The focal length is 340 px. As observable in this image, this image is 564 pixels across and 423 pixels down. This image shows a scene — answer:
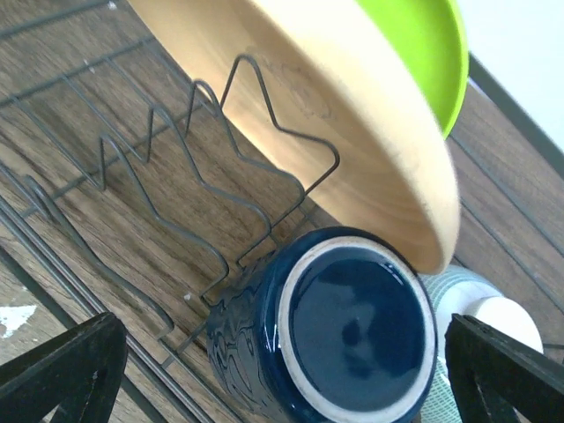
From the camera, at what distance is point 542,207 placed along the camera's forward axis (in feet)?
1.214

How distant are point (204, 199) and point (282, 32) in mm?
177

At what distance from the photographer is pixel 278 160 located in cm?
24.6

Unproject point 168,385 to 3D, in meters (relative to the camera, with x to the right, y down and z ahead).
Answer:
(-0.063, 0.098, 0.191)

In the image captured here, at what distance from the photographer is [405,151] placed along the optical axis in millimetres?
79

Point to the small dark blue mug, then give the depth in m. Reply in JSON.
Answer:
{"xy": [339, 338], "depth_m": 0.126}

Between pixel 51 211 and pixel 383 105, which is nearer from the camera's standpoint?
pixel 383 105

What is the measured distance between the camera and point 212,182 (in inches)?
9.51

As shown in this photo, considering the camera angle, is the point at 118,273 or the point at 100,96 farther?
the point at 100,96

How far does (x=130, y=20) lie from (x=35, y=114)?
0.343ft

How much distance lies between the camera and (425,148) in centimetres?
8.1

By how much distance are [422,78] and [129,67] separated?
0.653 feet

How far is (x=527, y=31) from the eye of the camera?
1.101ft

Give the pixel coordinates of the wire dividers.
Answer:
[202,180]

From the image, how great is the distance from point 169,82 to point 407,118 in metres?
0.223

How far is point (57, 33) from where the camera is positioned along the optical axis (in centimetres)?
23.6

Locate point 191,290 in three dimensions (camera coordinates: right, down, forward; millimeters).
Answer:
(-55, 49, 213)

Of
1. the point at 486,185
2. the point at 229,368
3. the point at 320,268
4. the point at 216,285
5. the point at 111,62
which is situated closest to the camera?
the point at 320,268

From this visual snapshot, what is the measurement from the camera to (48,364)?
0.214 feet
